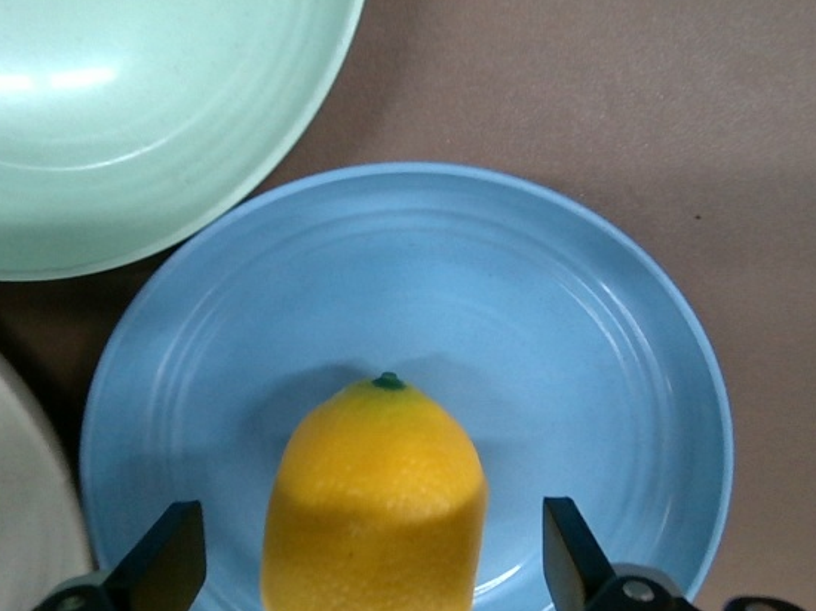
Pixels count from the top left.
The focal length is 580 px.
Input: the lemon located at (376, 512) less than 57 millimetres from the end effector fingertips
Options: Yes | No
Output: Yes
